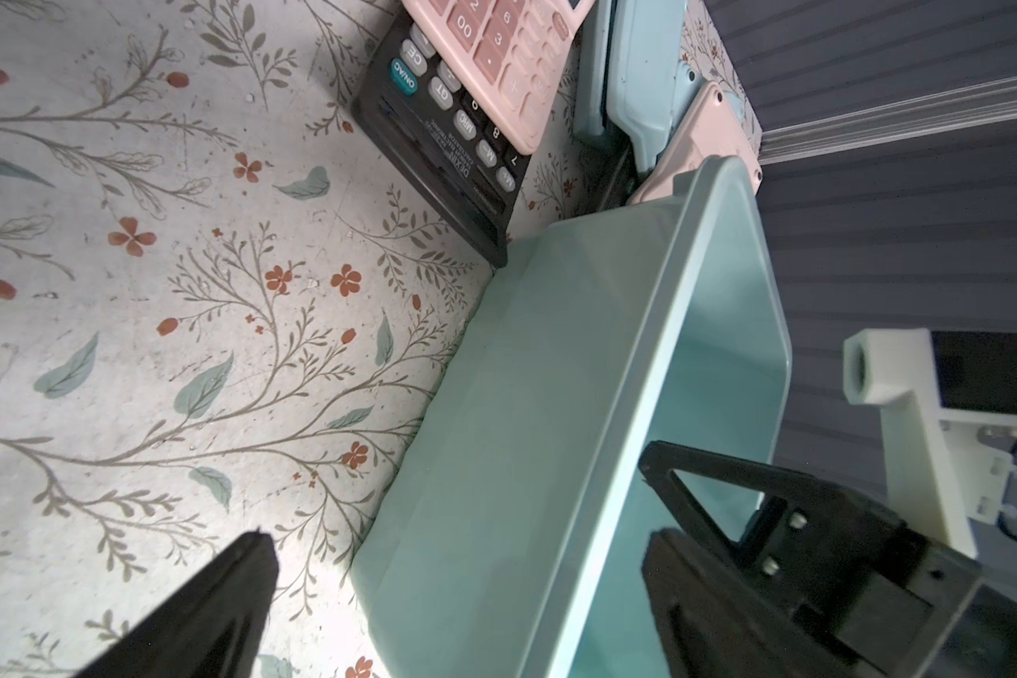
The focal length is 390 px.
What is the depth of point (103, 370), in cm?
15.8
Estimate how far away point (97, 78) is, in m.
0.15
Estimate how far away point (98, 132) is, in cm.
15.1
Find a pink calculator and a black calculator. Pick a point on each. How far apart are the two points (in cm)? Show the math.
Pink calculator: at (500, 26), depth ≈ 23.1 cm
Black calculator: at (415, 109), depth ≈ 20.8 cm
Difference in the image plane ≈ 7.5 cm
Depth difference = 23.1 - 20.8 = 2.3 cm
Total distance = sqrt(difference in the image plane^2 + depth difference^2) = sqrt(7.5^2 + 2.3^2) = 7.8 cm
